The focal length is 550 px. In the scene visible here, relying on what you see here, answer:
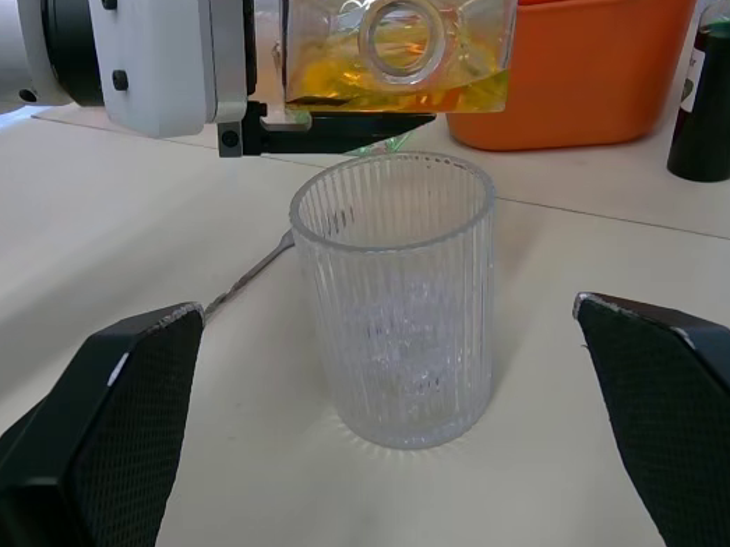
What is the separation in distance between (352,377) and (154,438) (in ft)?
0.407

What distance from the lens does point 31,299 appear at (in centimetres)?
31.4

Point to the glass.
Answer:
(395, 296)

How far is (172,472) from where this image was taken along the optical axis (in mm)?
85

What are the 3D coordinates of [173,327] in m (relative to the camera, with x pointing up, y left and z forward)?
(-0.009, 0.030, 0.086)

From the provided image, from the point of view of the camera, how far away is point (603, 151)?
1.261 feet

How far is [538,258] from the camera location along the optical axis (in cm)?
29.6

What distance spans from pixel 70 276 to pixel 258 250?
11.9 cm

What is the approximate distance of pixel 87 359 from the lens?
6.9 cm

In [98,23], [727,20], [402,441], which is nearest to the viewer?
[98,23]

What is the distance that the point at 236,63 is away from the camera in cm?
16.8

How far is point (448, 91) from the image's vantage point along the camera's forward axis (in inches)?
7.46

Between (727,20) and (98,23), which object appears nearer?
(98,23)

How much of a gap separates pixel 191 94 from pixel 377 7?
6.3 centimetres

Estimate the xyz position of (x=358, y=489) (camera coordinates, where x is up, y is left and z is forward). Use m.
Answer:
(-0.078, 0.003, 0.198)

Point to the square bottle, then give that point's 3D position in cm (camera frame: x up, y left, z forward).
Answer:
(395, 52), at (7.1, -1.0, 17.7)

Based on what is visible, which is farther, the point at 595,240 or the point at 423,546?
the point at 595,240

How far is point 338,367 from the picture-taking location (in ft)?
0.656

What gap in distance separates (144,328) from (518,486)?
15.9cm
